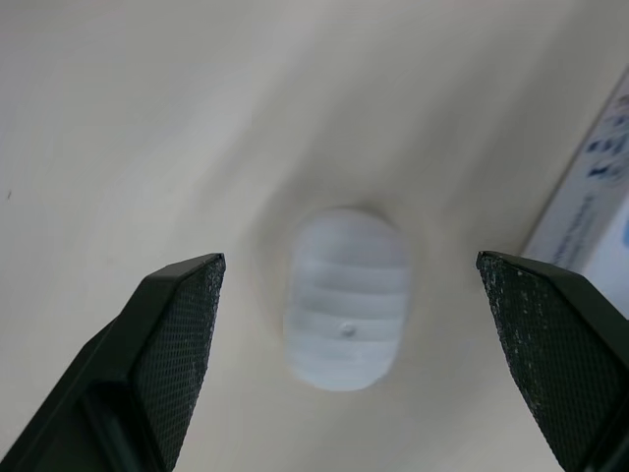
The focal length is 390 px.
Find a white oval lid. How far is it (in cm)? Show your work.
Location: (346, 298)
Endpoints: (288, 292), (407, 308)
Apparent size = sqrt((407 - 288)**2 + (308 - 292)**2) = 120 px
True size ~ 4.1 cm
Distance from the camera = focal length * true size / apparent size = 390 * 4.1 / 120 = 13.3 cm
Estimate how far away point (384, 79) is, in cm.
13.2
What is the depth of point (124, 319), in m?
0.064
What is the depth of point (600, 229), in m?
0.112
